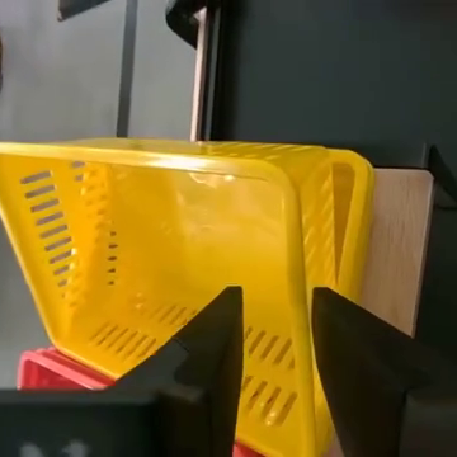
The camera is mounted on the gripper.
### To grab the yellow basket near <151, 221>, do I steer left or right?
left

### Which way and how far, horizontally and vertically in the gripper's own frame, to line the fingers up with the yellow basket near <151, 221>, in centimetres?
left by 6.3 / down by 2.1

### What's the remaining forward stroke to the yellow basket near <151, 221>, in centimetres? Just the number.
13.3

